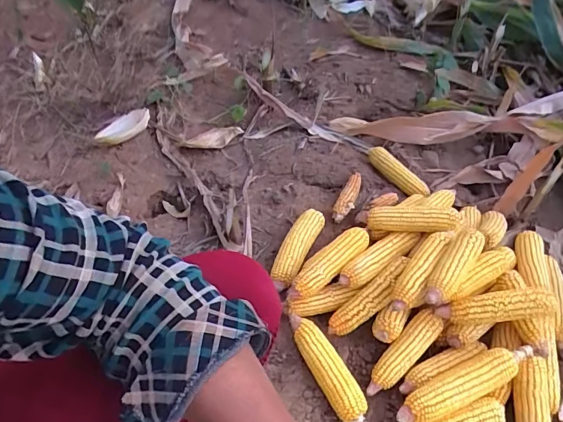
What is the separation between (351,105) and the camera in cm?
136.2

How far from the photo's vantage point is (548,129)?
1.196 meters

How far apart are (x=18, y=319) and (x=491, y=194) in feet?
3.454

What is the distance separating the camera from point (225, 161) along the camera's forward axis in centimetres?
123.8

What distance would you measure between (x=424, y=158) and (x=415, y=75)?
0.594 metres

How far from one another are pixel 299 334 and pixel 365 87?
1083mm

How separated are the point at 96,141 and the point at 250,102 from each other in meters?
0.512

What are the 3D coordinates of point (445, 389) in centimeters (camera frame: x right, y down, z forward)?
(27.0, 29.5, 66.6)

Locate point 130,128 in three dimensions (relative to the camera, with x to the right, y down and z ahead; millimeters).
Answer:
(-441, -244, 1266)

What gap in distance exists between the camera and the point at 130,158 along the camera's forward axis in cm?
117.9

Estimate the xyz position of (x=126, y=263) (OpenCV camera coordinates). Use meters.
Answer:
(-0.111, 0.038, 0.312)

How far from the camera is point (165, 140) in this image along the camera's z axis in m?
1.250

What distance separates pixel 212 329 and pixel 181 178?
2.844ft

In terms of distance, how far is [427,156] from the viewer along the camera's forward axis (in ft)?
3.962

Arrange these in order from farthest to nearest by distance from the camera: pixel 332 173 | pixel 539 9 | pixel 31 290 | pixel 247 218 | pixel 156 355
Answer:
pixel 539 9
pixel 332 173
pixel 247 218
pixel 156 355
pixel 31 290

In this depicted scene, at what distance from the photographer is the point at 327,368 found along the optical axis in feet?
2.326

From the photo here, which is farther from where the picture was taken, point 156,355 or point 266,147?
point 266,147

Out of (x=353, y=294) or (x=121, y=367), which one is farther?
(x=353, y=294)

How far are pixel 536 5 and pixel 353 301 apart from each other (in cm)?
120.1

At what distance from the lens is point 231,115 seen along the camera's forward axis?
1.370 m

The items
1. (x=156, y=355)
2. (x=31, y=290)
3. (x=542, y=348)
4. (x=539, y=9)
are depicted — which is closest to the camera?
(x=31, y=290)

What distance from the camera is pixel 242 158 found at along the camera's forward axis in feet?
4.015

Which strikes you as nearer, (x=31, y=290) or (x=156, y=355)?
(x=31, y=290)
